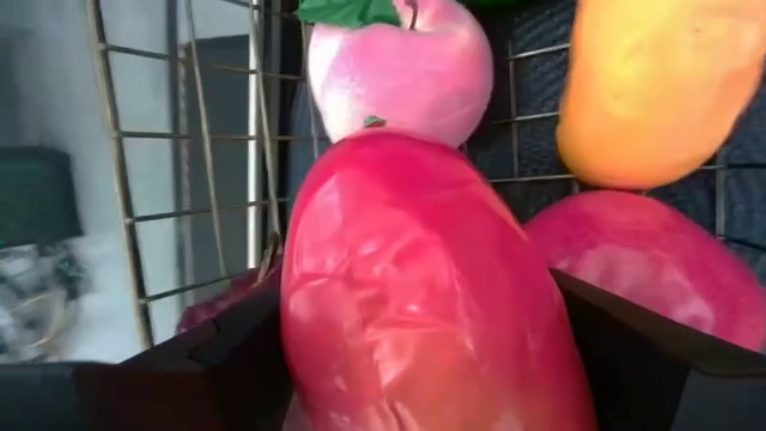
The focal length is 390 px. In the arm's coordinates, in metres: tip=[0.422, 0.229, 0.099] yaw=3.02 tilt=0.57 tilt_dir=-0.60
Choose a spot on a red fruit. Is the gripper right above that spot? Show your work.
Red fruit: at (418, 298)
Where the gripper would land: (422, 287)
Error right in the image ≈ 0.017 m
Error up in the image ≈ 0.009 m (as if seen from straight overhead; perspective puts the point's pixel below the landing spot)
Image right, in the arm's axes = (cos(yaw), sin(yaw)) = (cos(3.02), sin(3.02)) = (-0.993, 0.121)
Image up, in the arm's axes = (-sin(yaw), cos(yaw)) = (-0.121, -0.993)
Move = error right * image right + error up * image up = 0.017 * (-0.993, 0.121) + 0.009 * (-0.121, -0.993) = (-0.018, -0.007) m
Target = tip + move = (0.422, 0.229) + (-0.018, -0.007) = (0.404, 0.222) m
Length of the move = sqrt((-0.018)^2 + (-0.007)^2) = 0.019 m
Lined up (within 0.02 m)? 0.019 < 0.02, so yes
